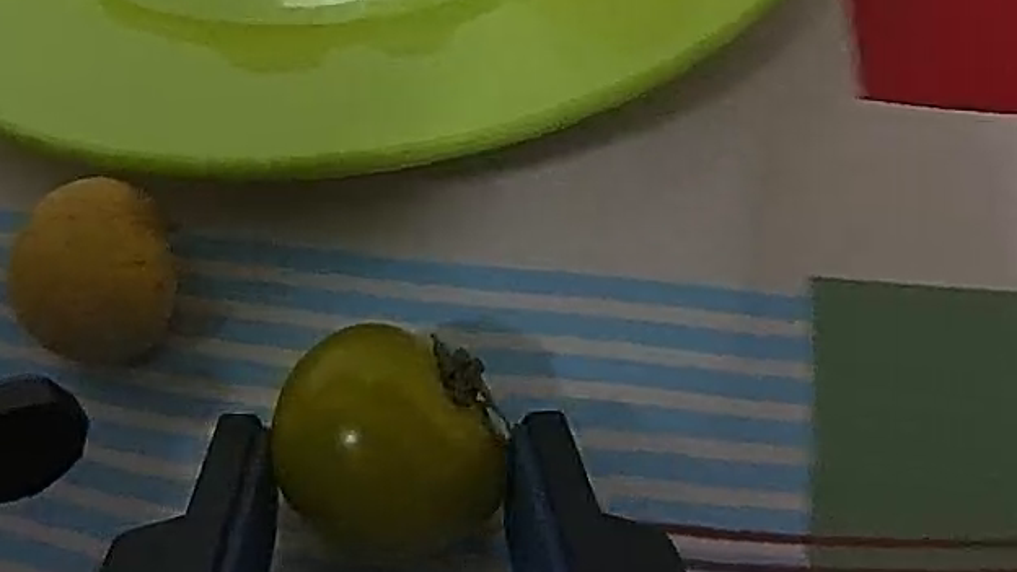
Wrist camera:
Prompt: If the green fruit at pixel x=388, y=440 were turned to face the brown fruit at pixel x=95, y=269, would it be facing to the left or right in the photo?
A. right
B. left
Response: B

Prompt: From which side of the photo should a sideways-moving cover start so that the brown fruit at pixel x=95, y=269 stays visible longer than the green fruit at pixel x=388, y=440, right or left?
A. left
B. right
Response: B

